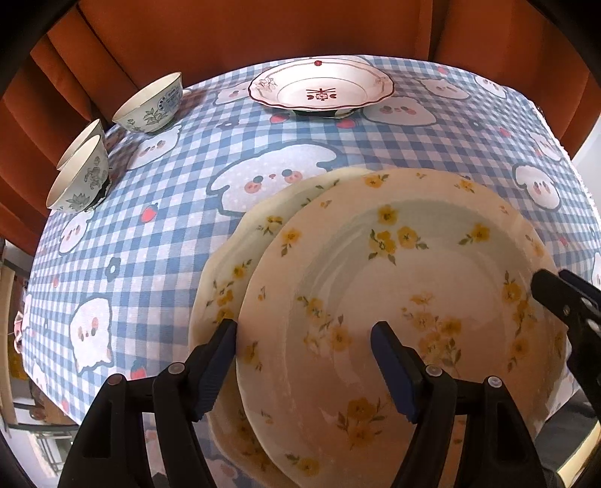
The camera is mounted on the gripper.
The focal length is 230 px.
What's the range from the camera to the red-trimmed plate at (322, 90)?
24.1 centimetres
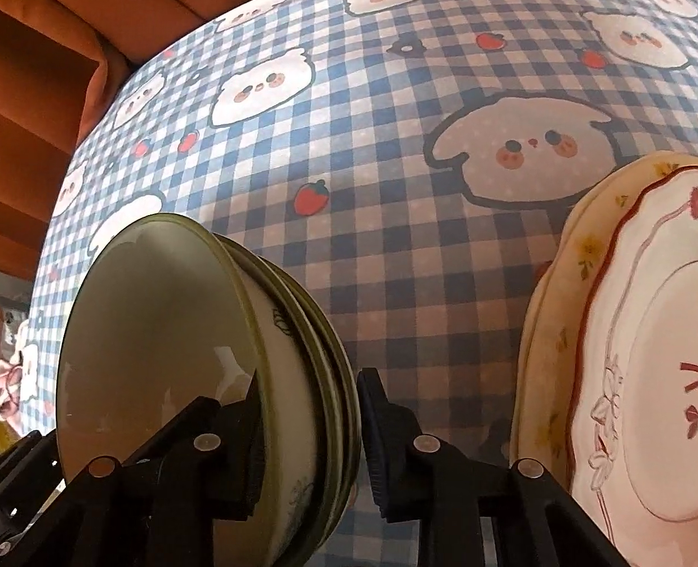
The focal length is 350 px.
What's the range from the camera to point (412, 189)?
18.0 centimetres
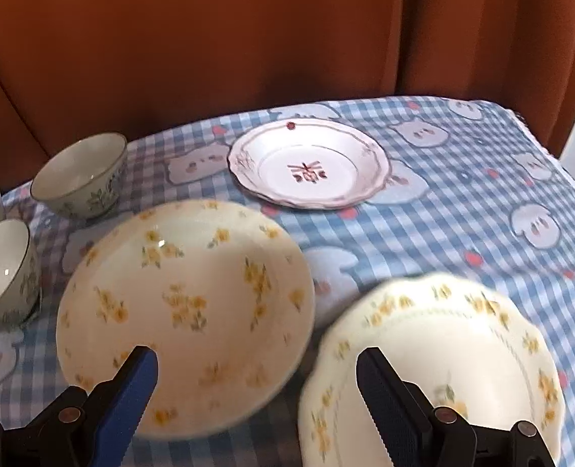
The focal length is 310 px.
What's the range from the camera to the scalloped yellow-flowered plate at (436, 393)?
18.4 centimetres
